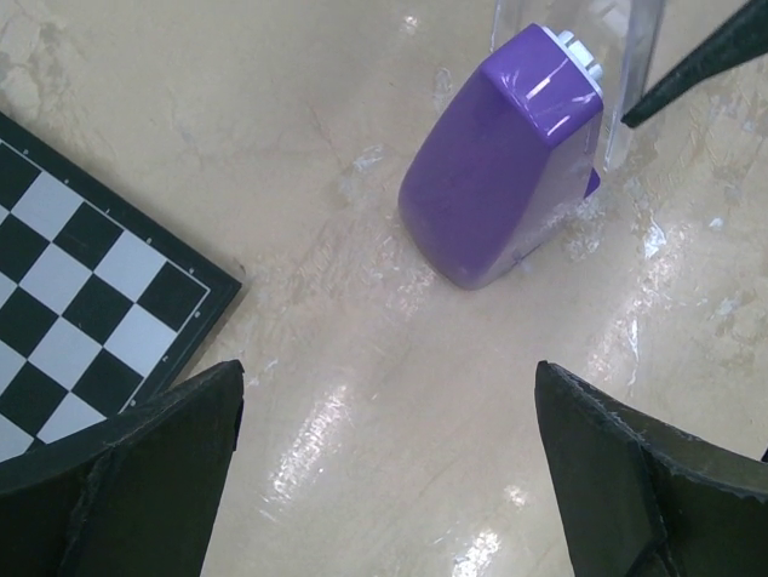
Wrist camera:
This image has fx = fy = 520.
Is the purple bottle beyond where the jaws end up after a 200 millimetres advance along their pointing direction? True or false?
false
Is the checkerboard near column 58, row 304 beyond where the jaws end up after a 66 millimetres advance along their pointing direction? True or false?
true
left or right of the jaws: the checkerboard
left
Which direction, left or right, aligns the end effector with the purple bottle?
right
